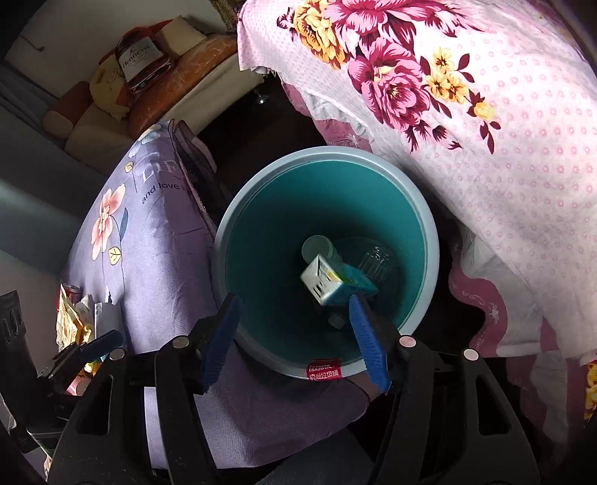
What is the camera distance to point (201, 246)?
25.7 cm

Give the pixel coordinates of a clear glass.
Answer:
[377, 261]

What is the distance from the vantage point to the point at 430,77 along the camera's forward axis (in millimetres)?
142

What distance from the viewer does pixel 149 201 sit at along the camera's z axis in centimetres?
26.5

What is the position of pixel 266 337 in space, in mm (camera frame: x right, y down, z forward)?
(-31, 107, 235)

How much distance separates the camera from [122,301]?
0.235 m

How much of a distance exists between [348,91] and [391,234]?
0.717ft

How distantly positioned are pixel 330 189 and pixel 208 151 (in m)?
0.442

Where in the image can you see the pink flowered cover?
(485, 131)

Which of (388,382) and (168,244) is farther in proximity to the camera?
(168,244)

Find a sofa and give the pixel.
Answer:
(93, 138)

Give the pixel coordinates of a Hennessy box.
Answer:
(138,62)

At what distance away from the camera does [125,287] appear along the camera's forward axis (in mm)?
238

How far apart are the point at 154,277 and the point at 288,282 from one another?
0.211 meters

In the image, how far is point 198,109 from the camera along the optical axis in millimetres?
838

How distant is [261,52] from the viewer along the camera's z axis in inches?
15.85

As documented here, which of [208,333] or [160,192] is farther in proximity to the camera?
[160,192]

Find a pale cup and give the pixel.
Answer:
(317, 249)

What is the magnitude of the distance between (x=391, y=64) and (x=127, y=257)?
39.8 centimetres

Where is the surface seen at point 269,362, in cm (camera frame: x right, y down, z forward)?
(-2.4, 11.6, 19.7)

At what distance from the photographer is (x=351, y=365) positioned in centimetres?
16.9

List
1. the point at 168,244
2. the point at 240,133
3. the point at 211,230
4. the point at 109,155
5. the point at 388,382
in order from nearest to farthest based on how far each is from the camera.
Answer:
the point at 388,382, the point at 168,244, the point at 211,230, the point at 109,155, the point at 240,133

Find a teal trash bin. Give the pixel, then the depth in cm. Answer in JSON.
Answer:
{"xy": [261, 239], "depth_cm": 31.3}
